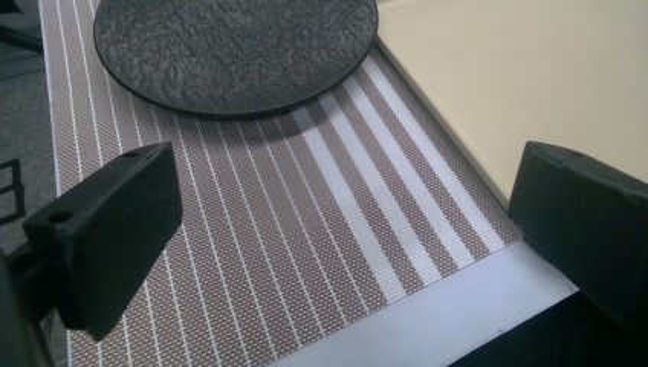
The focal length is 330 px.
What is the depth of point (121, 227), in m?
0.065
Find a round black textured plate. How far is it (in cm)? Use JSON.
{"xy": [222, 57], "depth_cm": 24.4}
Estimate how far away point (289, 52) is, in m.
0.247
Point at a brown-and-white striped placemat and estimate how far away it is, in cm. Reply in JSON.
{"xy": [343, 210], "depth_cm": 20.0}
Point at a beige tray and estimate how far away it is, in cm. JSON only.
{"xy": [524, 71], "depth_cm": 26.0}
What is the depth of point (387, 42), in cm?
26.7
